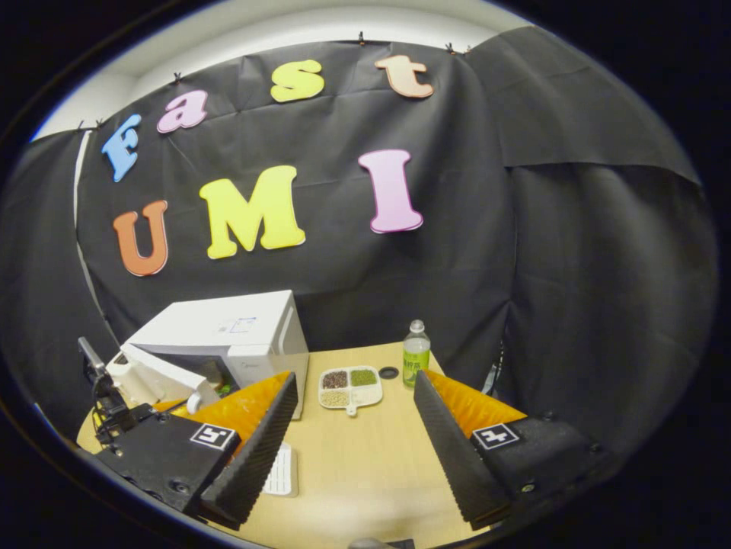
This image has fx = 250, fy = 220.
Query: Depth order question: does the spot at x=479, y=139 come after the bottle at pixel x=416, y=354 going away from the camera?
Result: Yep
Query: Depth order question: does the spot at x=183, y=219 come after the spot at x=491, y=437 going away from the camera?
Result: Yep
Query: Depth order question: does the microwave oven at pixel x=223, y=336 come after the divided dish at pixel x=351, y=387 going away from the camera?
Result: Nope
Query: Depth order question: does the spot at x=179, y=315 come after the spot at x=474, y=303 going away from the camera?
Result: Nope
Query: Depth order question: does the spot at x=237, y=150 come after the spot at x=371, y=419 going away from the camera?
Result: Yep
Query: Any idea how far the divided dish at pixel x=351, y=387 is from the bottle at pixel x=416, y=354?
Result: 20.2 cm
